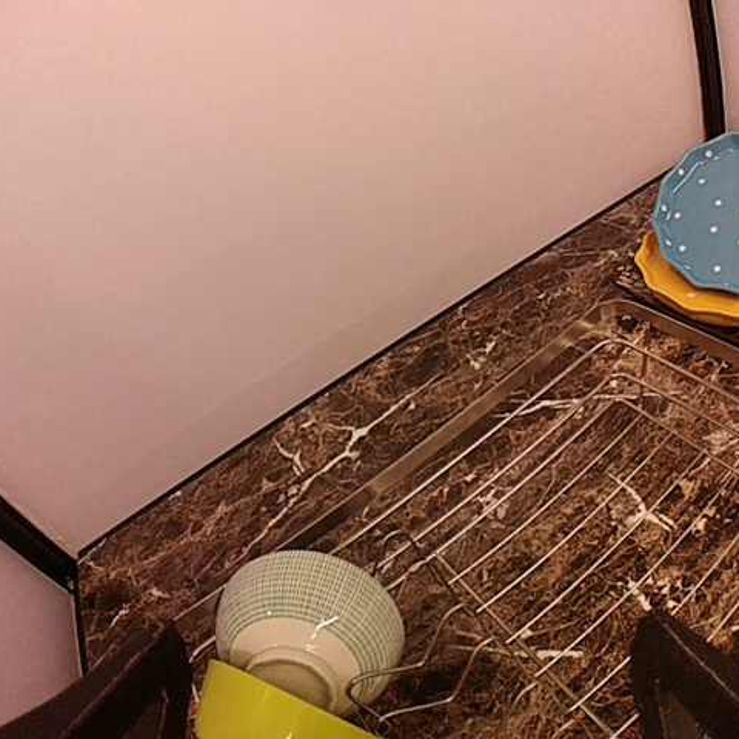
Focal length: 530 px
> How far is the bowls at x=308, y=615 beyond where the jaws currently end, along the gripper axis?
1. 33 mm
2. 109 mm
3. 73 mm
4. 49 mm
2
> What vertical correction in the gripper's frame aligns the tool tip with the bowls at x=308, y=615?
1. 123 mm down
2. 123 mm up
1
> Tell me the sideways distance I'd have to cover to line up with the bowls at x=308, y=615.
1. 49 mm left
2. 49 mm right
1
